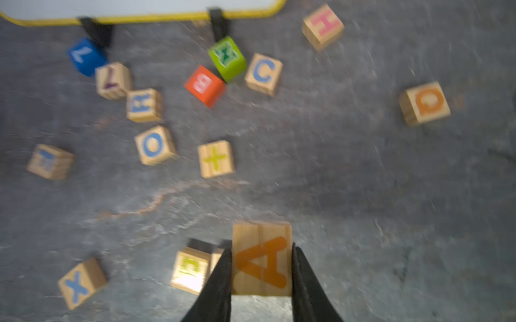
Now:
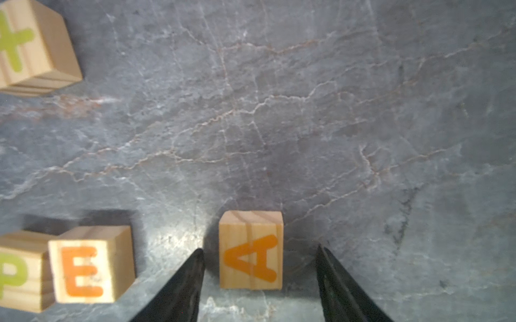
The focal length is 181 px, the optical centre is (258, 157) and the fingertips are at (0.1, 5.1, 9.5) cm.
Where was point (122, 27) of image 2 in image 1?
[256, 150]
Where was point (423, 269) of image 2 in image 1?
[420, 301]
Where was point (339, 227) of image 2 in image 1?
[365, 266]
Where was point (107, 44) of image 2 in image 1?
[248, 157]
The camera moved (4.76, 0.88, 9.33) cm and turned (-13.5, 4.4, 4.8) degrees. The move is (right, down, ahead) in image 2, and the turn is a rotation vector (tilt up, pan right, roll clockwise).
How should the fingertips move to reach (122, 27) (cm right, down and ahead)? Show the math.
Same point in image 1: (256, 150)
Lens distortion: small
Without the rotation = (256, 150) rotated by (13.5, -4.4, -4.8) degrees = (239, 107)
Shift in x = 239 - 122 = 117 px
Pixels from centre = 239 - 258 = -19 px
Depth = (focal length * move right - pixels from centre * move ahead) / shift = (181 * 4.76 - (-19) * 9.33) / 117 = (861.56 - (-177.27)) / 117 = 1038.83 / 117 = 8.9 cm
Right of the camera ~ -6.7 cm
Down from the camera ~ -6.0 cm
Offset = (right, down, depth) - fingertips = (-6.7, -6.0, 8.9) - (0.1, 5.1, 9.5) = (-6.8, -11.1, -0.6) cm
Is that point where the fingertips would close? no
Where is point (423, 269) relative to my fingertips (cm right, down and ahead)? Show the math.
Same point in image 1: (420, 301)
Lens distortion: small, but non-square pixels can throw off triangulation
Depth ~ 9.6 cm
Right of the camera ~ 8.8 cm
Down from the camera ~ 5.5 cm
Offset = (right, down, depth) - fingertips = (8.8, 5.5, 9.6) - (0.1, 5.1, 9.5) = (8.7, 0.4, 0.1) cm
Is that point where the fingertips would close? no
